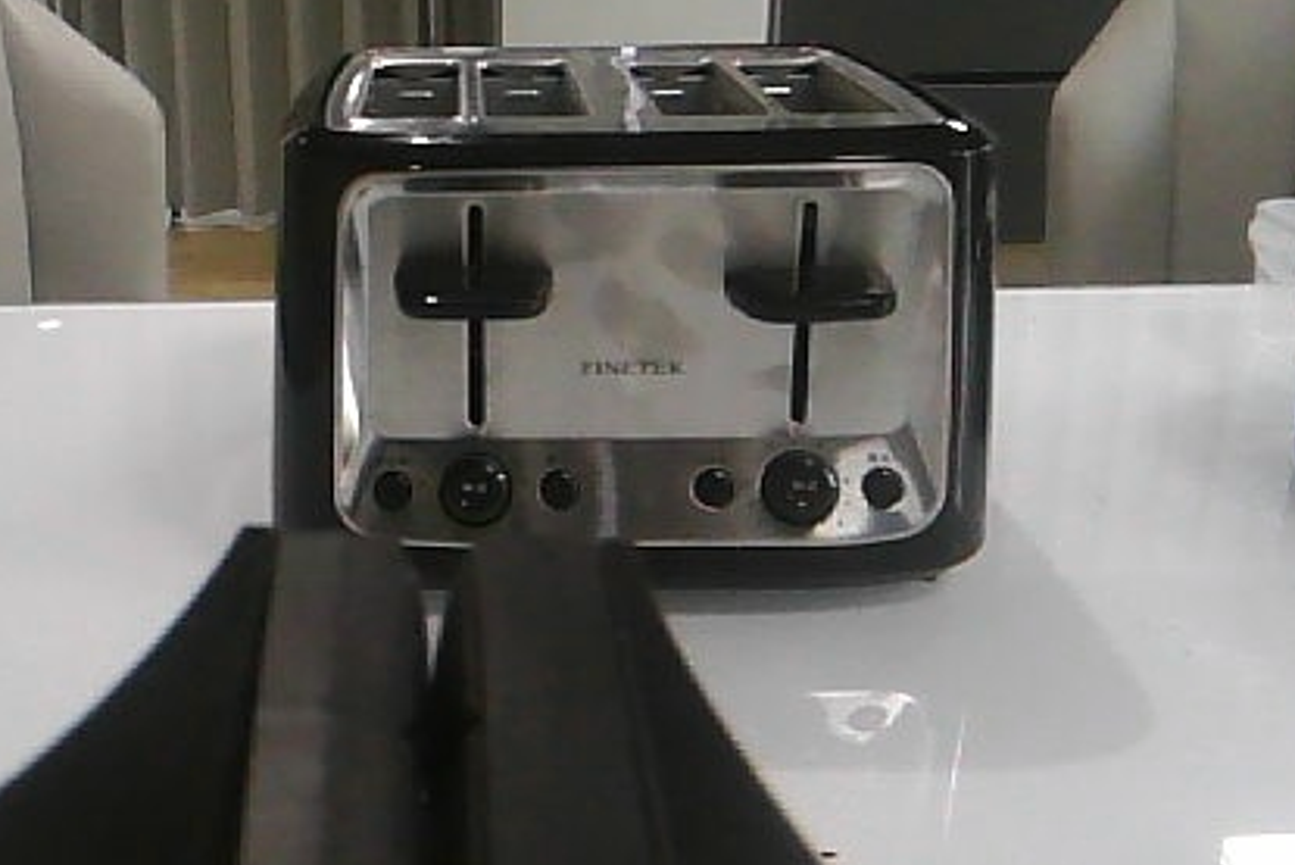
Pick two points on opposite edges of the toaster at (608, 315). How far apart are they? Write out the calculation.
Actual size ≈ 24.9 cm
Endpoints: (279, 315), (990, 315)
Apparent size = 990 - 279 = 711 px
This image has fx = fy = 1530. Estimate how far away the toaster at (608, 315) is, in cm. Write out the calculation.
Distance from the camera = focal length × actual size / apparent size = 1530 × 24.9 / 711 = 53.6 cm
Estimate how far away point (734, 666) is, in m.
0.53
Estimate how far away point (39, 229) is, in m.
1.64
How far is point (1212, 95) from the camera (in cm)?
166.6
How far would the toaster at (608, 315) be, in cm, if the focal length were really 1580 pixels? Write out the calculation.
Distance from the camera = focal length × actual size / apparent size = 1580 × 24.9 / 711 = 55.3 cm
